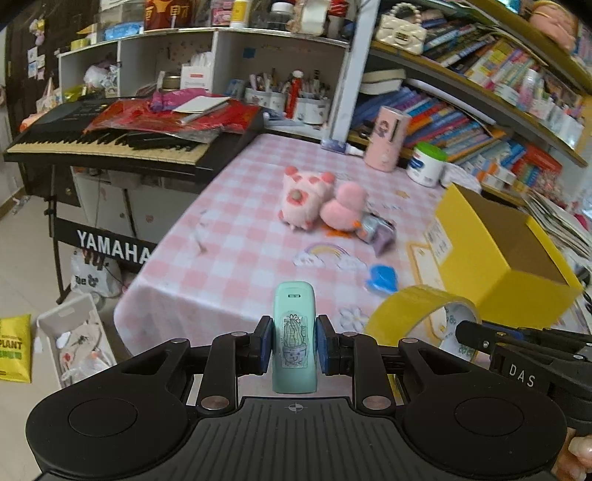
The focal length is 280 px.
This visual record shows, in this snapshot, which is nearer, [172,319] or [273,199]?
[172,319]

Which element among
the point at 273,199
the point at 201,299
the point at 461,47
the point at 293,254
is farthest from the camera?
the point at 461,47

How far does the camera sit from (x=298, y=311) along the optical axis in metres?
0.140

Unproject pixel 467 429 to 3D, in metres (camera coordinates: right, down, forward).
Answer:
(0.038, 0.039, 0.044)

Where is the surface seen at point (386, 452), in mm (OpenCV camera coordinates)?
(18, 39, 43)

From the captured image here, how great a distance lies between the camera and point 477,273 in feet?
1.034

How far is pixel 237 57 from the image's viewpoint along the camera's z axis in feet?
2.625

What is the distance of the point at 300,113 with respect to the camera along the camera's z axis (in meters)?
0.853

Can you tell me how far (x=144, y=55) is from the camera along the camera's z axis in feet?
2.463

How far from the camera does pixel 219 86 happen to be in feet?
2.509

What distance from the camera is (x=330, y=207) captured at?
1.322 ft

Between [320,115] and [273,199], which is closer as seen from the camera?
[273,199]

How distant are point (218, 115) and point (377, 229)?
19.40 inches

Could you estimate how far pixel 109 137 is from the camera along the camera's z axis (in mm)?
557

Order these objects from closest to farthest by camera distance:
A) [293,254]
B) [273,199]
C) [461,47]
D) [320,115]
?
[293,254] → [273,199] → [461,47] → [320,115]

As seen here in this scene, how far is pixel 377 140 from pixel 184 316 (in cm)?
60.6

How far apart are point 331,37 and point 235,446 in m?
0.885

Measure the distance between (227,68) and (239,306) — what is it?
33.36 inches

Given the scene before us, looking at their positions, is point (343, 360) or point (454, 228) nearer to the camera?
point (343, 360)

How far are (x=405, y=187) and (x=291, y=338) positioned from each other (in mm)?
615

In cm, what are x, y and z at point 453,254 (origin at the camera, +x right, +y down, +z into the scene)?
(24.4, -0.3, 38.6)

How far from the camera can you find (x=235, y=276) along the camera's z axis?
33.7 cm

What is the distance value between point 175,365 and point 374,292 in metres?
0.318
